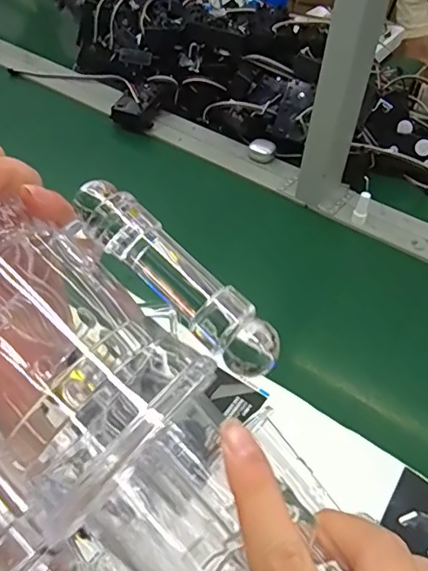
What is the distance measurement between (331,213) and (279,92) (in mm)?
257

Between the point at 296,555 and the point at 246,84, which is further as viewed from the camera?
the point at 246,84

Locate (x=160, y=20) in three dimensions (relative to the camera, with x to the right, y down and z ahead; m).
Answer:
(-0.107, -0.527, 0.979)

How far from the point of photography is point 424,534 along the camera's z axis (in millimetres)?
455

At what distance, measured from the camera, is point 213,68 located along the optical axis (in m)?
0.910

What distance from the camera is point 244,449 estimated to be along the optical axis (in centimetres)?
16.7

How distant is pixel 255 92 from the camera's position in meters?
0.891

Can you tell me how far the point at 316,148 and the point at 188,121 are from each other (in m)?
0.295

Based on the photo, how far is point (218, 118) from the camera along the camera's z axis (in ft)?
2.938

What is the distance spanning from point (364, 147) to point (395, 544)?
2.341 ft

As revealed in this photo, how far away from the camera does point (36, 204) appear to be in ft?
0.618

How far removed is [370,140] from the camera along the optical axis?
0.829m

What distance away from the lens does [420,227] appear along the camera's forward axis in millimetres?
754

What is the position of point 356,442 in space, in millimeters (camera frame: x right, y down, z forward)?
(134, 147, 502)

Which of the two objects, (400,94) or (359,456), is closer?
(359,456)

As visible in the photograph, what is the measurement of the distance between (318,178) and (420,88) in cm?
42.0

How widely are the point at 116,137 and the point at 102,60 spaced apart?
209 millimetres

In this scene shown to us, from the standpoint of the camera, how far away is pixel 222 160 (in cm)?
86.2

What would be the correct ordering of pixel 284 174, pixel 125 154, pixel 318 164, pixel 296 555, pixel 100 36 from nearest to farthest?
pixel 296 555, pixel 318 164, pixel 284 174, pixel 125 154, pixel 100 36

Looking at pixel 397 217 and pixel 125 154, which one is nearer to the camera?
pixel 397 217

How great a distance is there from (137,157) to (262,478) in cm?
83.4

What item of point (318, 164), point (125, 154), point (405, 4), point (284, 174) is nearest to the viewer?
point (318, 164)

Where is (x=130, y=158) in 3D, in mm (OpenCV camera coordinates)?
(-154, -234, 931)
